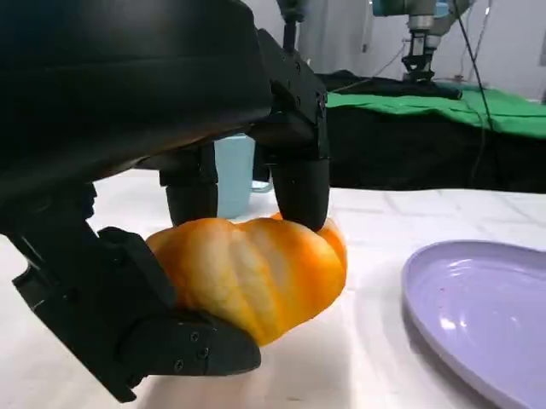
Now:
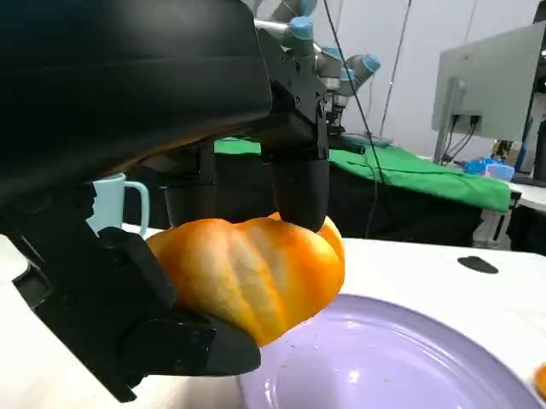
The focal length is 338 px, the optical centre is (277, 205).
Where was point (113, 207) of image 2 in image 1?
[241, 164]
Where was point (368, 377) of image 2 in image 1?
[523, 321]
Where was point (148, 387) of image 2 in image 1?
[315, 319]
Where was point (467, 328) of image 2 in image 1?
out of view
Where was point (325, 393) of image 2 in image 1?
[483, 333]
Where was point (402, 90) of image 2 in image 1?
[502, 21]
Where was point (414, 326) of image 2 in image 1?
out of view
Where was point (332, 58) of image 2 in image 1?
out of view
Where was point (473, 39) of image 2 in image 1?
out of view
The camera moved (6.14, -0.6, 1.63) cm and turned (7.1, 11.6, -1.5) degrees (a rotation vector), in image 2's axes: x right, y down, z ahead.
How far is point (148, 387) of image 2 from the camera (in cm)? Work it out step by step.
Match in image 1: (315, 319)
Lens distortion: small
Corrected for the turn = (315, 319) rotated by (-7.1, -11.6, 1.5) degrees = (243, 368)
Parallax in x = 243 - 148 = 95 px
Pixels from centre = 243 - 277 = -34 px
Depth = (focal length × move right - pixels from centre × move ahead) / parallax = (338 × 6.14 - (-34) × 1.63) / 95 = (2075.32 - (-55.42)) / 95 = 2130.74 / 95 = 22.4 cm
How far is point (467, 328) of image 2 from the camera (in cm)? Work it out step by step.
Match in image 1: out of view, so can't triangulate
Estimated depth ≈ 35.3 cm
